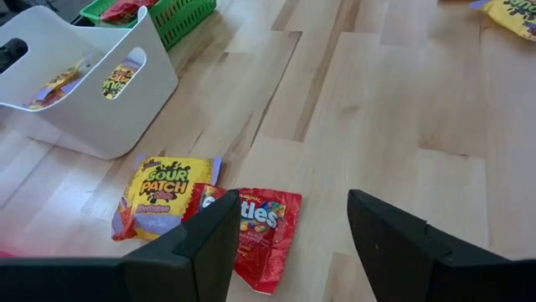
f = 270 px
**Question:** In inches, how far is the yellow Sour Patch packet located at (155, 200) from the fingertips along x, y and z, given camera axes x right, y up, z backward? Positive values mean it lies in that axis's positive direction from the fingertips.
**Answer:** (-3.9, -0.6, -3.9)

